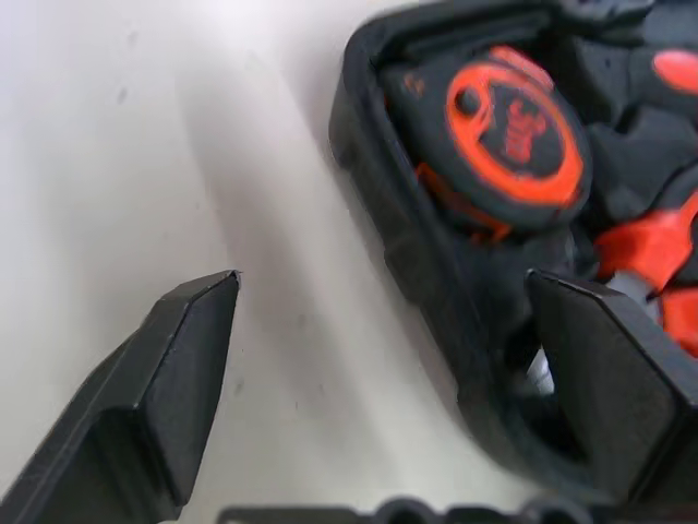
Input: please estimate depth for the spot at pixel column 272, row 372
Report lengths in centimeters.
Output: 10.8 centimeters
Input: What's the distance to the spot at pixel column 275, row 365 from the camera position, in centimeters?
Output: 10.9 centimeters
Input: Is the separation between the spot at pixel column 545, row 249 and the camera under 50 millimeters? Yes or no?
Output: no
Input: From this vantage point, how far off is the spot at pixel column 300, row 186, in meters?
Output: 0.125 meters
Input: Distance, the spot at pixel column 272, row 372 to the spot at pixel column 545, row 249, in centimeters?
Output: 8.0 centimeters
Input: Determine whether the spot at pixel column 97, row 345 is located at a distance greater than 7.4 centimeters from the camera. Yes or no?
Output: yes
